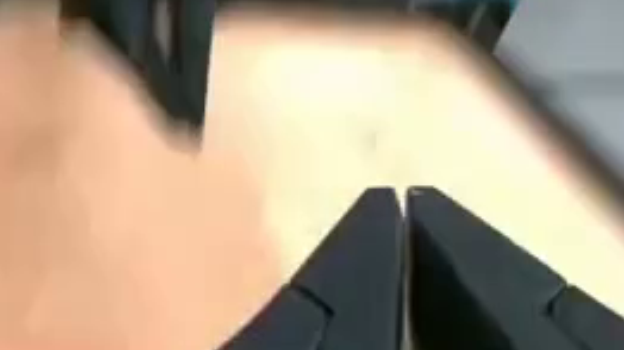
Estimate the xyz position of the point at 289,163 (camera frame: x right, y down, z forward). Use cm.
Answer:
(-1.4, -0.8, 46.7)

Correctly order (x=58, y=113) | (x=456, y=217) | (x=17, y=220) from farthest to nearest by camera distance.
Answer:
(x=58, y=113) → (x=17, y=220) → (x=456, y=217)

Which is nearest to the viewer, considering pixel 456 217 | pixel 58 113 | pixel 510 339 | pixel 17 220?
pixel 510 339

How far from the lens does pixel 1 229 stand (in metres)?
0.35

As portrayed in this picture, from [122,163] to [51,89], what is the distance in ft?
0.22

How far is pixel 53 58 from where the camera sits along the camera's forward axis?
45.6 centimetres

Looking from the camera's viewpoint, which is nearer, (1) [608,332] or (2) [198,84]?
(1) [608,332]

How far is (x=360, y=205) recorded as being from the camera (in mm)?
97

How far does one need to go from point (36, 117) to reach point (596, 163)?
41.2 cm

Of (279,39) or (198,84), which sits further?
(279,39)

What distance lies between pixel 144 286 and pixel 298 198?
0.12m

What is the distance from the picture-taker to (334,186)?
46.8 cm

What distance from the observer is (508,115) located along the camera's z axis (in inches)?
24.55

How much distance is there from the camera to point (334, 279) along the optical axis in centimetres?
7.7

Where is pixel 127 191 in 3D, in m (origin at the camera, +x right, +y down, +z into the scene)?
(-0.095, 0.008, 0.399)

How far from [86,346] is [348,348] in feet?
0.93

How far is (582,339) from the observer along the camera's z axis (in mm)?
64

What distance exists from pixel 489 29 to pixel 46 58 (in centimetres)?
47.9

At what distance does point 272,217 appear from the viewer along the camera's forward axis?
42.5 cm

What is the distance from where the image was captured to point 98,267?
1.174 feet

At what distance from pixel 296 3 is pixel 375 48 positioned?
7.5 cm

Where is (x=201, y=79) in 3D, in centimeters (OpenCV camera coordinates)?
(-4.2, -3.6, 28.8)

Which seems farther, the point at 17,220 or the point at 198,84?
the point at 17,220
